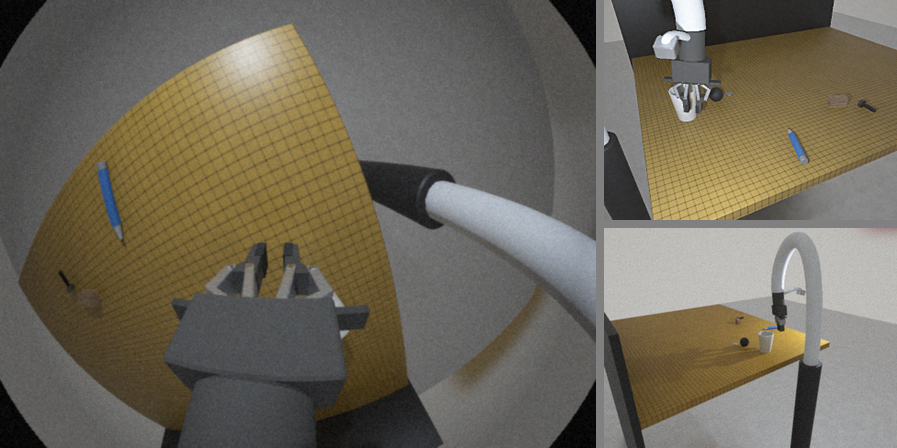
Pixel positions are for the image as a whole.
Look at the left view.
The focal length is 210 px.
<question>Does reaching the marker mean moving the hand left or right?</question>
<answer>Going by the photo, left.</answer>
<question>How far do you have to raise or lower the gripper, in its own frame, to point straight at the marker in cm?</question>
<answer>Offset is 4.9 cm up.</answer>
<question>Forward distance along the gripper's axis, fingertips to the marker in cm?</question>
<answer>Looks like 4.3 cm.</answer>
